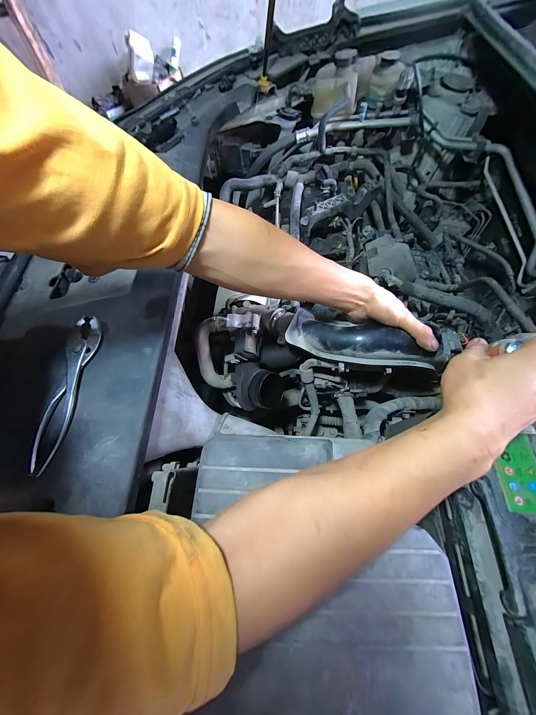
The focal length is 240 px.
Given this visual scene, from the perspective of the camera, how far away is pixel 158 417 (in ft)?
1.11

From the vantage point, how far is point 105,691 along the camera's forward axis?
0.10 m

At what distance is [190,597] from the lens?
123 millimetres

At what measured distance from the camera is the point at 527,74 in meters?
0.39

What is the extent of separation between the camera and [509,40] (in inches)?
16.72

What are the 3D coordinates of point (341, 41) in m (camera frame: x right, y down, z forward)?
(0.181, -0.779, 0.583)

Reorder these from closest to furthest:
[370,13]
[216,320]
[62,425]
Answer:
[62,425], [216,320], [370,13]

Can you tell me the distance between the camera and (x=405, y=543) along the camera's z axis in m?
0.21

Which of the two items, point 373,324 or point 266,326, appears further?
point 266,326

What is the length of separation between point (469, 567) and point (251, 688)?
9.59 inches

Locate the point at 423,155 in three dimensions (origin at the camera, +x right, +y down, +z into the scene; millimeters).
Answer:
(421, -549, 641)

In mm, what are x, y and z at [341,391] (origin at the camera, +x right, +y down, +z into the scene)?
(145, 66, 462)

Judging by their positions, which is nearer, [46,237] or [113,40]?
[46,237]

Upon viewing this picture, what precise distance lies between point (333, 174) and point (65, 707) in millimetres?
767

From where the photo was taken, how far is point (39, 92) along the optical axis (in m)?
0.14

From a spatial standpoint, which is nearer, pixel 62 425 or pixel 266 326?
pixel 62 425

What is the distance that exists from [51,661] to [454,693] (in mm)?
266

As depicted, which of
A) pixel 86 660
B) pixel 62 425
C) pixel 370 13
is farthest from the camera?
pixel 370 13

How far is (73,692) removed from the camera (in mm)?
90

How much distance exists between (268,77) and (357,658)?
100.4 centimetres

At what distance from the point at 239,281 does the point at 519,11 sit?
0.94m

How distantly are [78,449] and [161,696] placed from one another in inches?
9.73

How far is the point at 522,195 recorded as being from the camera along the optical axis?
0.51 m
